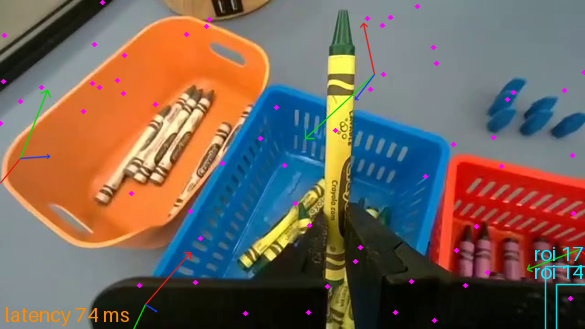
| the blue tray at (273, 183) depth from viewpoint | 214 millimeters |
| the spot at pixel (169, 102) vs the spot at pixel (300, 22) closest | the spot at pixel (169, 102) |
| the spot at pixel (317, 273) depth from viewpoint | 60 millimeters |
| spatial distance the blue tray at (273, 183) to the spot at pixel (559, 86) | 246 millimeters |
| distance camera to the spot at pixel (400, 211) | 181 millimeters |
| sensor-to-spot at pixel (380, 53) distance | 266 millimeters |
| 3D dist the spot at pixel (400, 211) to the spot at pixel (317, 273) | 135 millimeters |
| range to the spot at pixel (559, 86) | 240 millimeters |
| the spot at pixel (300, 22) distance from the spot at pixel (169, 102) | 147 millimeters |
